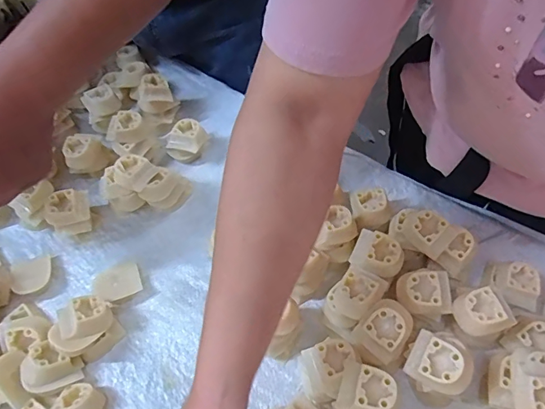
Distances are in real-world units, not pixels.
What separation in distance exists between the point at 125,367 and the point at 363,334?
230 mm

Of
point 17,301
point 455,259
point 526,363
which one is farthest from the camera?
point 17,301

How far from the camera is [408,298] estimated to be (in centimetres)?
37.9

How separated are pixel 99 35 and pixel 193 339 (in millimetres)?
282

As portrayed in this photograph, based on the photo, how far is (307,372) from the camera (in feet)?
1.24

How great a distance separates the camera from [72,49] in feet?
1.04

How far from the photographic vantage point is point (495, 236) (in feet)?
1.50

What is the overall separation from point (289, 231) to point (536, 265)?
1.032ft

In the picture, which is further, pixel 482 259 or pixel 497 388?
pixel 482 259

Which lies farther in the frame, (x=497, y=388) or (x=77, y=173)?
(x=77, y=173)

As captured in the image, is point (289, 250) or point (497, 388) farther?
point (497, 388)

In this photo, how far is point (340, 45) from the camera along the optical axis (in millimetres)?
232

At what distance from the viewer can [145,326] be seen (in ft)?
1.44

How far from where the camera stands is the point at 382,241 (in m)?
0.40

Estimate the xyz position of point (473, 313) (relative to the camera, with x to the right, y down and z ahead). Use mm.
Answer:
(170, 92, 355)

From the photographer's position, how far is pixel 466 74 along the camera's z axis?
0.956ft

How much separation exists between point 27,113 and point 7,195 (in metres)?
0.09

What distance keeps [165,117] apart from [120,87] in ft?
0.24

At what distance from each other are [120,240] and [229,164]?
263mm

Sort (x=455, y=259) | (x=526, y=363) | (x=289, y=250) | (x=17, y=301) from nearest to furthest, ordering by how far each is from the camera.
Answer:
(x=289, y=250) → (x=526, y=363) → (x=455, y=259) → (x=17, y=301)

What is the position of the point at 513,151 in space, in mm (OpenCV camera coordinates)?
(197, -43, 342)

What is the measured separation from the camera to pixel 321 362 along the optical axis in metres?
0.35

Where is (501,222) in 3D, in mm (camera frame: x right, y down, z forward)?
(257, 20, 470)
